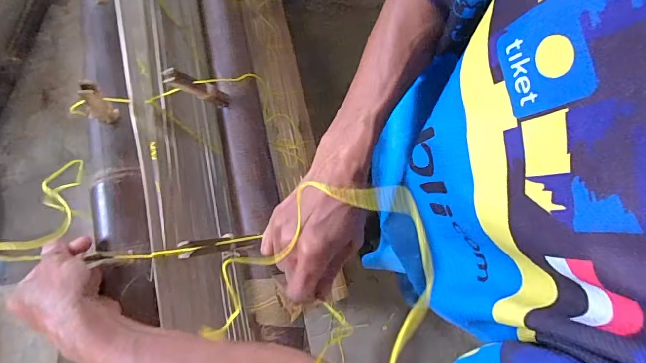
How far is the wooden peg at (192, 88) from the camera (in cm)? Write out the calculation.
Edges: (161, 72), (229, 101)
True size ≈ 7.1 cm
Size in pixels = √((229 - 161)² + (101 - 72)²) = 74 px
Focal length ≈ 380 px
Depth = focal length × true size / size in pixels = 380 × 7.1 / 74 = 36.5 cm
